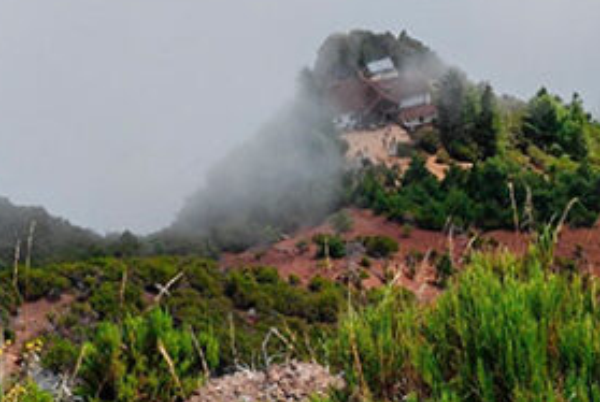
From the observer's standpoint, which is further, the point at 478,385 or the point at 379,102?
the point at 379,102

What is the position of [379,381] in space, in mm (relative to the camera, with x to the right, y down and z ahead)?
(410, 920, 4018)

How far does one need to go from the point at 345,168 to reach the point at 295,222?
764 centimetres

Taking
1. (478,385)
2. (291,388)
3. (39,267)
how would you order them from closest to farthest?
(478,385)
(291,388)
(39,267)

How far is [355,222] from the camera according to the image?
30.8 metres

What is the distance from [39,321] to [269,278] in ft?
24.1

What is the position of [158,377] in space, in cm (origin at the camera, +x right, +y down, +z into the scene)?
(-147, 185, 845)

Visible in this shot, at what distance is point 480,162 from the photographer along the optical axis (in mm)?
36867

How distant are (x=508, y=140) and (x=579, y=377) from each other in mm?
44410

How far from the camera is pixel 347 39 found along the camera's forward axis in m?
75.8

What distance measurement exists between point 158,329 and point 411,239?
20708mm

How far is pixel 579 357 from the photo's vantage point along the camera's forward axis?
3.24 m

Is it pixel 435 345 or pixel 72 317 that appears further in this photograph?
pixel 72 317

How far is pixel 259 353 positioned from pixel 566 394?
31.4 ft

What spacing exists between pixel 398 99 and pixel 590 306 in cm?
5599

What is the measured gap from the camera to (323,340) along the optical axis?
4349mm

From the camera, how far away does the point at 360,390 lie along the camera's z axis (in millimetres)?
3909

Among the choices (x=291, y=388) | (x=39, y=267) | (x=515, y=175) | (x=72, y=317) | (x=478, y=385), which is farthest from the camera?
(x=515, y=175)

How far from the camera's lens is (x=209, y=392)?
8641 mm

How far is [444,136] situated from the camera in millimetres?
46118

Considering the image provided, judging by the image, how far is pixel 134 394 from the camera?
8297 mm

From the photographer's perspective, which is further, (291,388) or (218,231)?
(218,231)

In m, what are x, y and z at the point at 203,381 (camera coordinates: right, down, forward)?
(-1.06, 2.01, 8.94)
